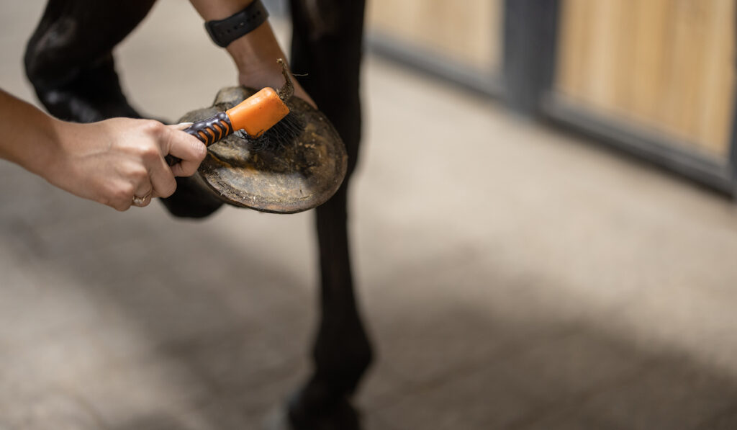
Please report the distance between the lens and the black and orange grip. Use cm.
101.7 cm

